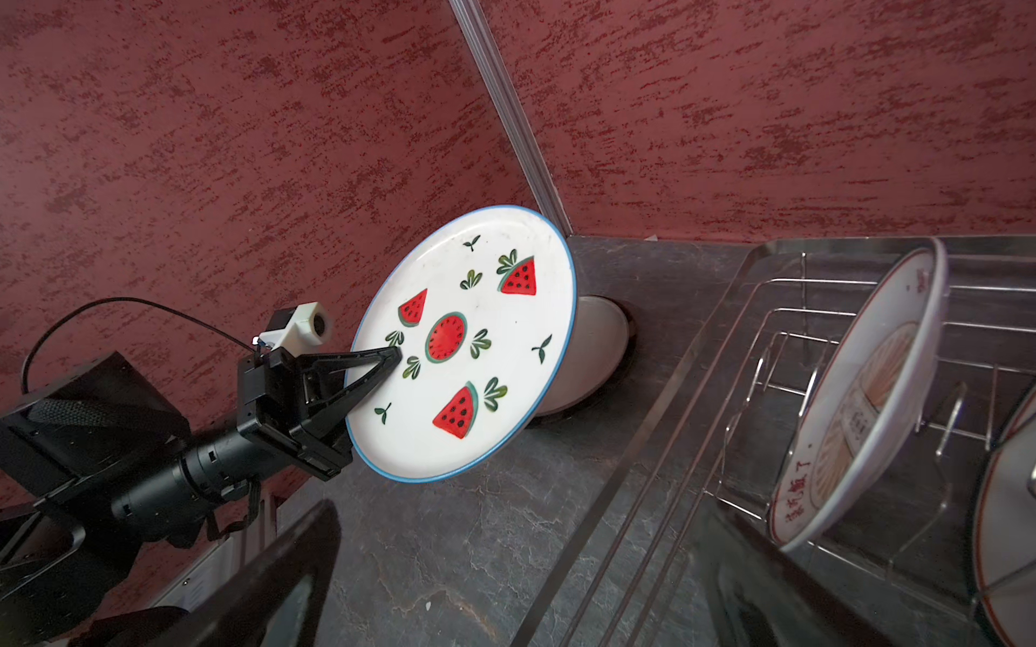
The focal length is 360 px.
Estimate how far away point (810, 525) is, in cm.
16.1
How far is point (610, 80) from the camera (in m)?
0.530
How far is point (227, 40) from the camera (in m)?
0.478
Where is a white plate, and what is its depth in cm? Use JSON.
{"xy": [872, 389], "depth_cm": 20.9}
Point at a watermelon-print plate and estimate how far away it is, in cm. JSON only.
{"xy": [472, 304], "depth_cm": 28.2}
